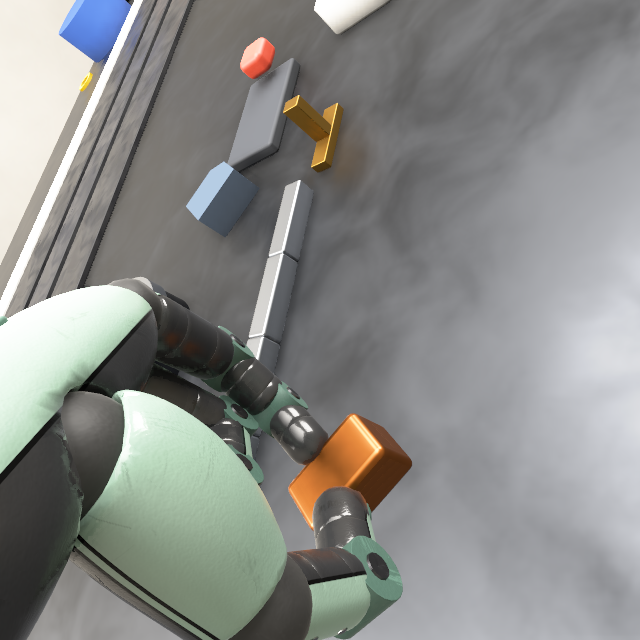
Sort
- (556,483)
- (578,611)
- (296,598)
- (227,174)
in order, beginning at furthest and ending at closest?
(227,174), (556,483), (578,611), (296,598)

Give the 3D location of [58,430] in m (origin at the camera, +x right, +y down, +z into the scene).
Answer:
(-0.033, 0.014, 0.069)

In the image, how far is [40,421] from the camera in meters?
0.07

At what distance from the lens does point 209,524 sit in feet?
0.25

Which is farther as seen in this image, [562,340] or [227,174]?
[227,174]

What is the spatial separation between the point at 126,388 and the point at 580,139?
248mm

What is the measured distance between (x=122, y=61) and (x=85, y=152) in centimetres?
21.4

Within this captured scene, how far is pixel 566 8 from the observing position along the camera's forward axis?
0.30 metres

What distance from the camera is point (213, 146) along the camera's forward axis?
56.3 centimetres

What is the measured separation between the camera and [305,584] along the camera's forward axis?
9.1 centimetres

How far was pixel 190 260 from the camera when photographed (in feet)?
1.61

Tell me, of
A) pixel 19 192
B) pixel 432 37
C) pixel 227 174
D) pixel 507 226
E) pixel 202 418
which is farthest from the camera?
pixel 19 192

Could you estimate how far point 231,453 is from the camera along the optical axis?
8.6cm

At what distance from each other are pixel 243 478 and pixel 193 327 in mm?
56

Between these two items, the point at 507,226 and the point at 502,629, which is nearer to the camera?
the point at 502,629

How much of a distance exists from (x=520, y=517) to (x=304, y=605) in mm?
147

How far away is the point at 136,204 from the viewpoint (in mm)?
652

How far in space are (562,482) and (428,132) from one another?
0.22 m

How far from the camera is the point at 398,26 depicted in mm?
412

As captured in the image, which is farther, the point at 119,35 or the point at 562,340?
the point at 119,35

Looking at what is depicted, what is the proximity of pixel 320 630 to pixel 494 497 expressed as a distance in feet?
0.47

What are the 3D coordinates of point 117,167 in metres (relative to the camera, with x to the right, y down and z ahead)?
(-0.271, -0.204, 0.741)

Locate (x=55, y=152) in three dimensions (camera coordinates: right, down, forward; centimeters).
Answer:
(-53.5, -33.8, 112.0)
